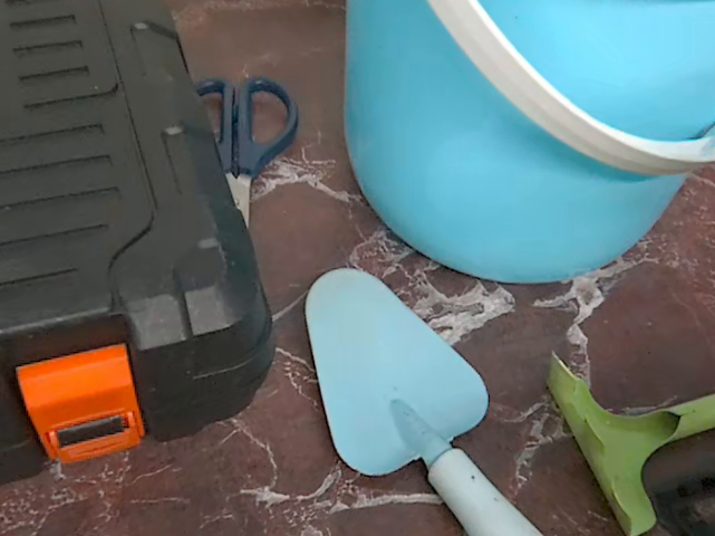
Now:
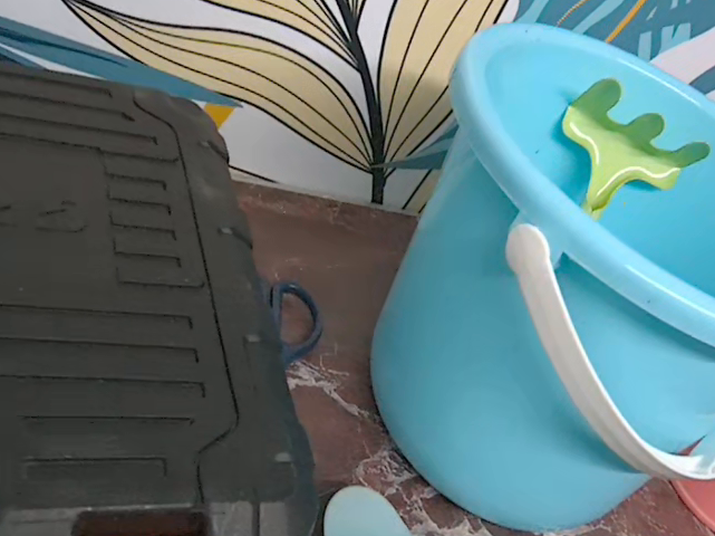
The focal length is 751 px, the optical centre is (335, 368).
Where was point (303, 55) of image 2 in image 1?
out of view
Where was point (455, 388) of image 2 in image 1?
[417, 132]
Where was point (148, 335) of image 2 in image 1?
[56, 152]
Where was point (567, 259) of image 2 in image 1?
out of view
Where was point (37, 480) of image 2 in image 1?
out of view
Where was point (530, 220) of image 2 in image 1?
out of view
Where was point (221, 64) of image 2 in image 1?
out of view
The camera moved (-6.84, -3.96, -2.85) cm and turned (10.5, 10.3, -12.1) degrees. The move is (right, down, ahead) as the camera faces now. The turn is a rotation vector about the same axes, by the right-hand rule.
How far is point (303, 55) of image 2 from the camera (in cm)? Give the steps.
Same point in image 1: out of view, so can't triangulate
Estimated depth: about 51.7 cm
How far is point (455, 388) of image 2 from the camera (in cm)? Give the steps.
Same point in image 1: (417, 132)
Lens distortion: small, but non-square pixels can throw off triangulation
Estimated depth: about 35.9 cm
